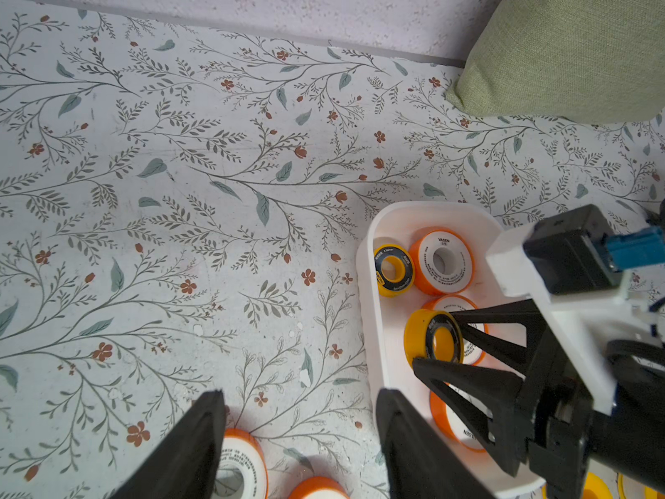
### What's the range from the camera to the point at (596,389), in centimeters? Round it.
15

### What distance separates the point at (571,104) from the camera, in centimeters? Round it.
41

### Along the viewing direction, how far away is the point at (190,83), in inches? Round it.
13

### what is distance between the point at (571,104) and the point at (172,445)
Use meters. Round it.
0.56

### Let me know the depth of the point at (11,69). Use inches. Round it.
11

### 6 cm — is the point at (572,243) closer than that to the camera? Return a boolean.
False

